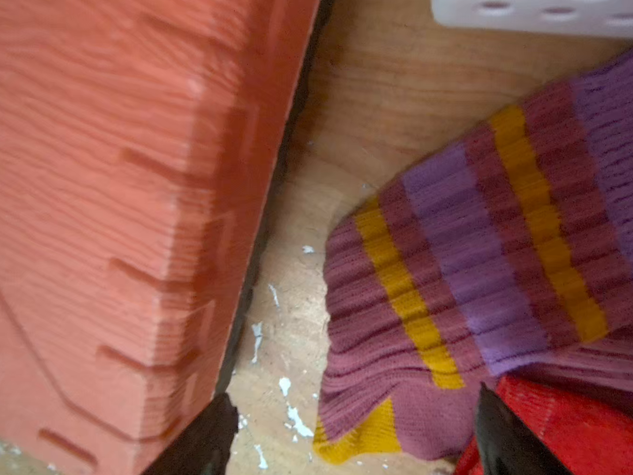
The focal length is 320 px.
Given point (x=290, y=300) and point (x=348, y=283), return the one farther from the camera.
Point (x=290, y=300).

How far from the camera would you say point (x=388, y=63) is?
4.1 inches.

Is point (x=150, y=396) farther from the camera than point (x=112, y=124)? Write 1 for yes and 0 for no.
1

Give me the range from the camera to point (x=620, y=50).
3.2 inches.

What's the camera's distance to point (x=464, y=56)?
3.8 inches.

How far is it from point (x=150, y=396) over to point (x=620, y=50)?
6.6 inches.

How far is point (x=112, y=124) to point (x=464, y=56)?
4.0 inches.

